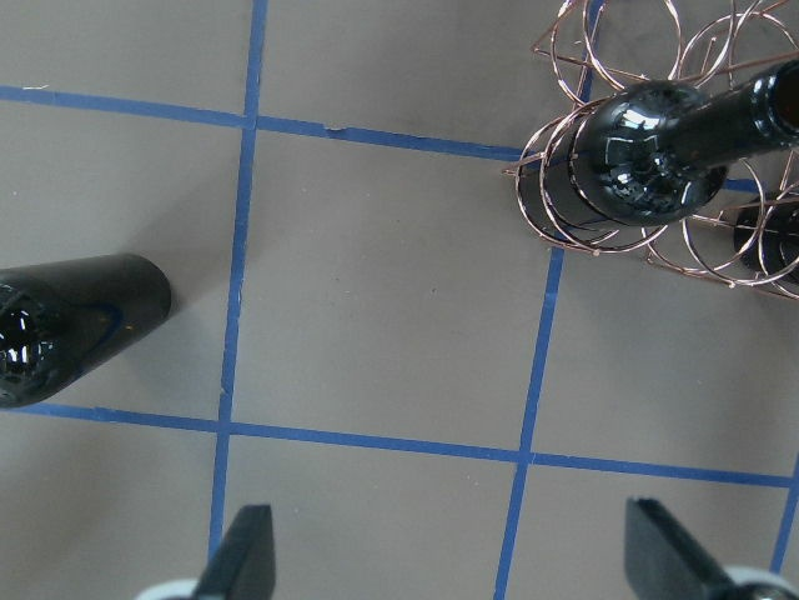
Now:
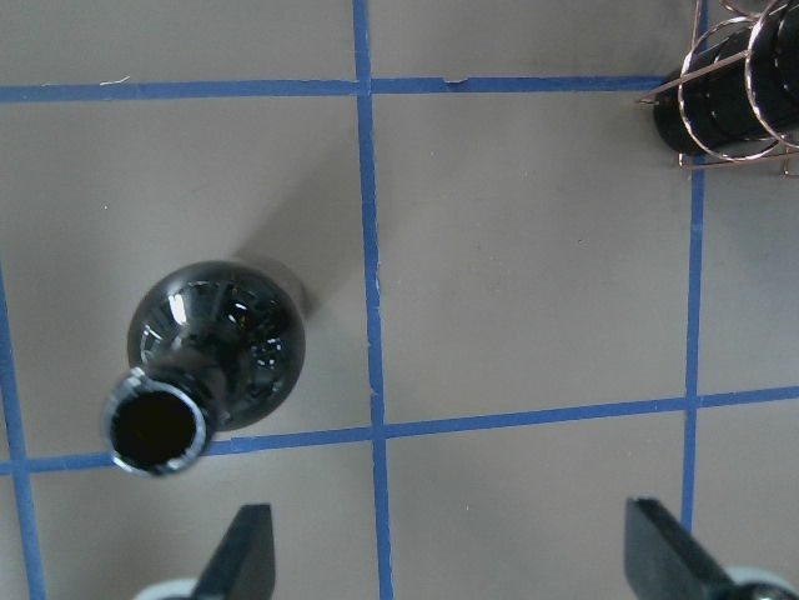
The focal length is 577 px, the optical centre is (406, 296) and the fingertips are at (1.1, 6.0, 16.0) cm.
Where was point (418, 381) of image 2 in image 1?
[266, 389]
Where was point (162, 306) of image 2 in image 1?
out of view
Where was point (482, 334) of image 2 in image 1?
[330, 358]
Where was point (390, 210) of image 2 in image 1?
[260, 234]
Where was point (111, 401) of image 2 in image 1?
out of view
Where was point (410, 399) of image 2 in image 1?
[256, 403]
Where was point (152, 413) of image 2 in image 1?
out of view
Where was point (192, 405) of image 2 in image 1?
out of view
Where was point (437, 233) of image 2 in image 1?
[300, 261]
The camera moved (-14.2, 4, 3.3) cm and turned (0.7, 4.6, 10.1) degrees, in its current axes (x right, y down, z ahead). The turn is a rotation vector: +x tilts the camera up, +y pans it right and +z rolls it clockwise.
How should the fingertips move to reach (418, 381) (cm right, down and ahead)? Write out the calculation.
Same point in image 1: (266, 389)
Lens distortion: small
With the camera's turn undone = (266, 389) rotated by (-0.7, -4.6, -10.1) degrees = (235, 426)
Disparity in x = 235 - 418 = -183 px
Pixels from centre = 235 - 406 = -171 px
Depth = (focal length · move right - pixels from centre · move ahead) / disparity = (577 · (-14.2) - (-171) · 3.3) / (-183) = (-8193.4 - (-564.3)) / (-183) = -7629.1 / (-183) = 41.7 cm
Right of the camera = (x - centre x) · depth / focal length = (418 - 406) · 41.7 / 577 = 0.9 cm
Down from the camera = (y - centre y) · depth / focal length = (381 - 296) · 41.7 / 577 = 6.1 cm
Offset = (right, down, depth) - fingertips = (0.9, 6.1, 41.7) - (1.1, 6.0, 16.0) = (-0.2, 0.1, 25.7) cm
If I closed now, would that point be between the fingertips? no
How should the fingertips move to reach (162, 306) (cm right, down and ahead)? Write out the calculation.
Same point in image 1: out of view, so can't triangulate
Depth by eye ≈ 23.3 cm
Right of the camera = (x - centre x) · depth / focal length = (162 - 406) · 23.3 / 577 = -9.9 cm
Down from the camera = (y - centre y) · depth / focal length = (306 - 296) · 23.3 / 577 = 0.4 cm
Offset = (right, down, depth) - fingertips = (-9.9, 0.4, 23.3) - (1.1, 6.0, 16.0) = (-11.0, -5.6, 7.3) cm
If I closed now, would that point be between the fingertips? no
